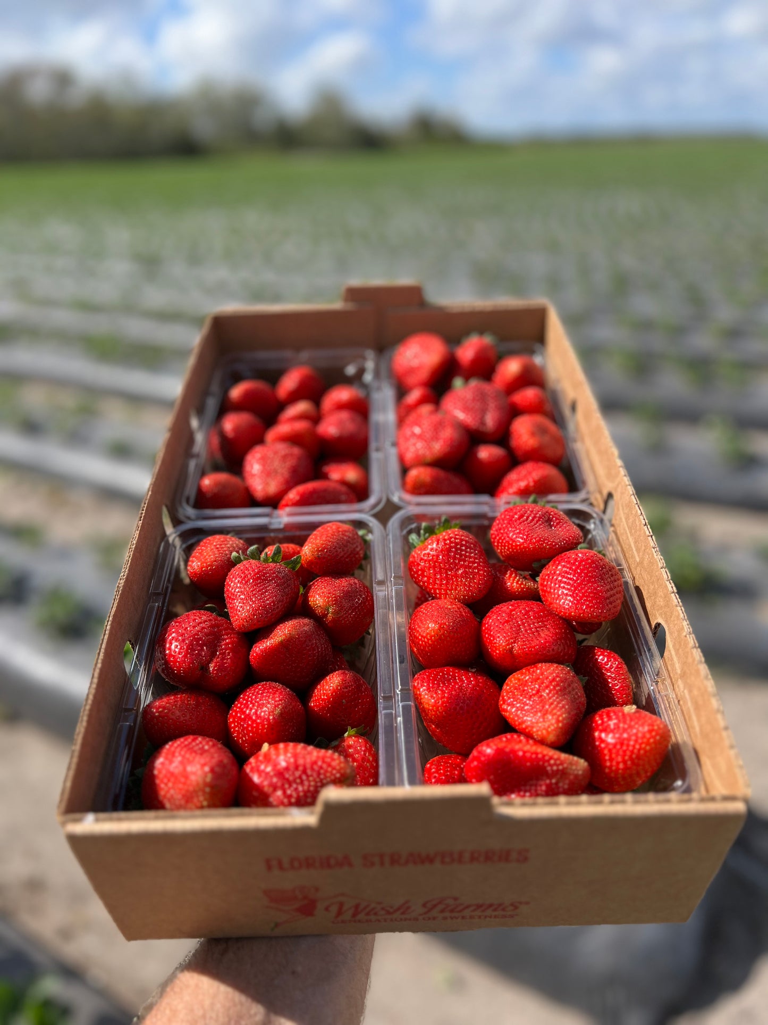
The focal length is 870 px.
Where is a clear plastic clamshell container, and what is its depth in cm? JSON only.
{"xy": [608, 635], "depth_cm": 42.9}
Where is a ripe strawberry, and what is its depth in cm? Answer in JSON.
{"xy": [525, 768], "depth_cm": 34.8}
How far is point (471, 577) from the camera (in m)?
0.425
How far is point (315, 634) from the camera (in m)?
0.403
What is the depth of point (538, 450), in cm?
51.5
